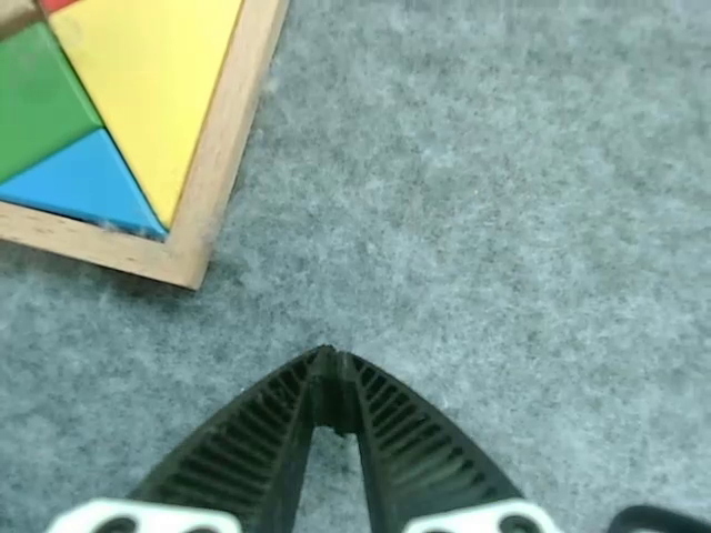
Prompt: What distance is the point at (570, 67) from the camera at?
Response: About 15.1 centimeters

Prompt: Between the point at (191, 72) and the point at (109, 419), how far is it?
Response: About 9.4 centimeters

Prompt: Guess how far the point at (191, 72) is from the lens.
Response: About 13.5 centimeters

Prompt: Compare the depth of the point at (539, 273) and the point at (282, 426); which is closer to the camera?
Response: The point at (282, 426)

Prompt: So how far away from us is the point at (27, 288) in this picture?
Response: About 13.3 centimeters

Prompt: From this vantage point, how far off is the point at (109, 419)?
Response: About 13.0 centimeters

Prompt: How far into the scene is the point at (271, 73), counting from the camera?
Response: About 14.5 centimeters

